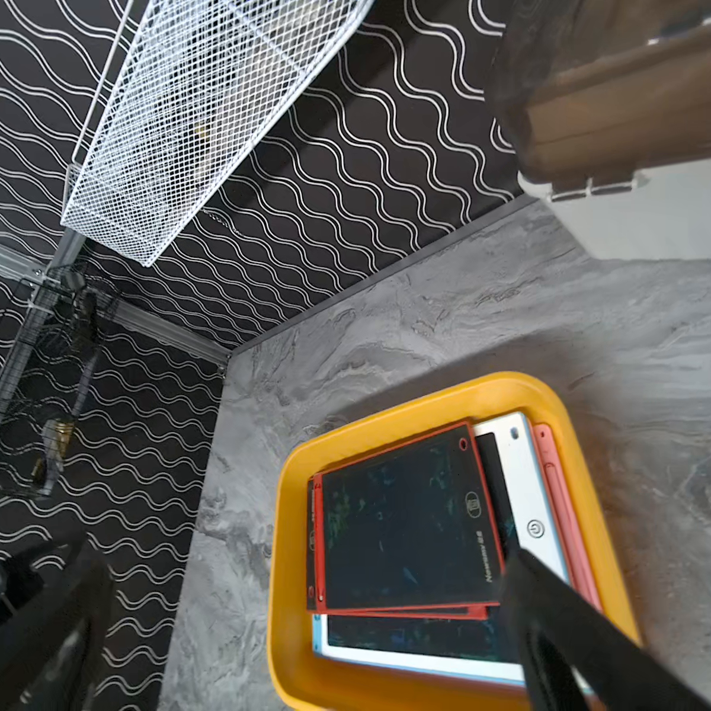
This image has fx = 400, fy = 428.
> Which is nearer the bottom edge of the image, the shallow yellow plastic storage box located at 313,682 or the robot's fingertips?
the shallow yellow plastic storage box located at 313,682
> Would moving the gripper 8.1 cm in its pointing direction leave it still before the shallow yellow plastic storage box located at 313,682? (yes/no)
yes
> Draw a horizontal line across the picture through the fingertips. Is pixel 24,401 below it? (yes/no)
no
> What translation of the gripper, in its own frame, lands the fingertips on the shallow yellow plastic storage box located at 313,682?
0.1 cm to the left, 41.2 cm down, 17.6 cm forward
